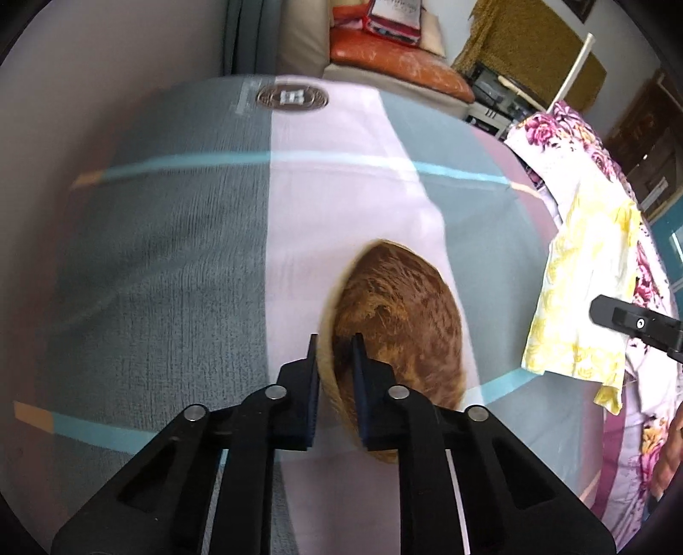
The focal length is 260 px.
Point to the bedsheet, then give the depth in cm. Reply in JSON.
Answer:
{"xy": [170, 255], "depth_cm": 14.0}

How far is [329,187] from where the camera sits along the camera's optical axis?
7.51 inches

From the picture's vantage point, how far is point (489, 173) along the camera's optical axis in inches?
10.38

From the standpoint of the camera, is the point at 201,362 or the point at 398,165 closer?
the point at 201,362

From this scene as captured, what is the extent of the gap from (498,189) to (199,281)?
314mm

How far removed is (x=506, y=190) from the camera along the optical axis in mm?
257

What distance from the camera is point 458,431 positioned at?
61mm

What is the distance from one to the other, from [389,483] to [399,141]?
293mm

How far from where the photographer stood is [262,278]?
14.9 centimetres

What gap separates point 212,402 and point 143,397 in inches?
1.66

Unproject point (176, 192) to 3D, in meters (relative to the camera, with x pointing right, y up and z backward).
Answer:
(-0.115, 0.063, -0.160)

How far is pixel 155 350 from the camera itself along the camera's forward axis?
0.116m

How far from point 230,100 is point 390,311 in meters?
0.275

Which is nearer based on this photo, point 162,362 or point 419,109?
point 162,362

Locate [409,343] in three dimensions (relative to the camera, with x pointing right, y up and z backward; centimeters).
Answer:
(4.2, -3.6, -13.9)

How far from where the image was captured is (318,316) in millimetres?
147

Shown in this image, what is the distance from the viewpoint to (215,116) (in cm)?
20.9

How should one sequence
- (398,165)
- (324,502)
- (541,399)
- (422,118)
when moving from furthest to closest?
(422,118)
(398,165)
(541,399)
(324,502)
